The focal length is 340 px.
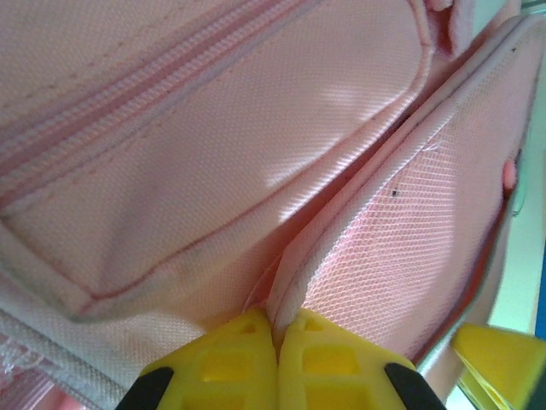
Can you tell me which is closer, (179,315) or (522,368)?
(179,315)

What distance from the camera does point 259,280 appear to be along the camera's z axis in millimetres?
104

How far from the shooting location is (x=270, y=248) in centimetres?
10.4

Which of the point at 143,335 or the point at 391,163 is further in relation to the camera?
the point at 391,163

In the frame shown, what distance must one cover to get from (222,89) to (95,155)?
36 millimetres

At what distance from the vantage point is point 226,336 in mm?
76

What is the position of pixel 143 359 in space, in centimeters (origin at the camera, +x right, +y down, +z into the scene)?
(-3.3, 3.9, 8.5)

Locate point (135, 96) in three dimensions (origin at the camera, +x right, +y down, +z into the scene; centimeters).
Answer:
(-3.3, -2.6, 7.9)

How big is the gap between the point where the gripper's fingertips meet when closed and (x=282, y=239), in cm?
2.7

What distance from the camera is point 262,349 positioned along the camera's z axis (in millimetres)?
70

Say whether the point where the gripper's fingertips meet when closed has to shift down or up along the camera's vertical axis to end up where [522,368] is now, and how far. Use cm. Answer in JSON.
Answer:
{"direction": "down", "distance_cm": 4.0}

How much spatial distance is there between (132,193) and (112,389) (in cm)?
4.9

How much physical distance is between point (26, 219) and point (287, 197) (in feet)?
0.208

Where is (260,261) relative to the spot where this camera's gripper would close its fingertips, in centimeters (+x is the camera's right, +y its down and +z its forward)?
(-0.5, -1.7, 0.9)

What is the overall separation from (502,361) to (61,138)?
0.646 feet

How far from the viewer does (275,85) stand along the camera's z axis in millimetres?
95

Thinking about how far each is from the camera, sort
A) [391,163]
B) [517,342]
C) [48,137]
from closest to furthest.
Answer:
[48,137], [391,163], [517,342]

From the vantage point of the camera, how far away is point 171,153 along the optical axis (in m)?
0.085

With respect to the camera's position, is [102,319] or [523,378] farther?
[523,378]

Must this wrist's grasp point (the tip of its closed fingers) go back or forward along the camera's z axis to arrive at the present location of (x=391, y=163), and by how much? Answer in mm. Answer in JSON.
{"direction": "forward", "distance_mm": 25}

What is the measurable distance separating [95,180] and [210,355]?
0.047 meters

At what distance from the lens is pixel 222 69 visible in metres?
0.089

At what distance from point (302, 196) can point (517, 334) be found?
0.139m

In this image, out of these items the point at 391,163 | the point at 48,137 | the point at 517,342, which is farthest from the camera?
the point at 517,342

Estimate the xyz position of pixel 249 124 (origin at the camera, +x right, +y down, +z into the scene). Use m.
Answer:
(-0.007, -0.022, 0.092)

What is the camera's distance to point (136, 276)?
0.081m

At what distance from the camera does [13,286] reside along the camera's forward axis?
7.0 centimetres
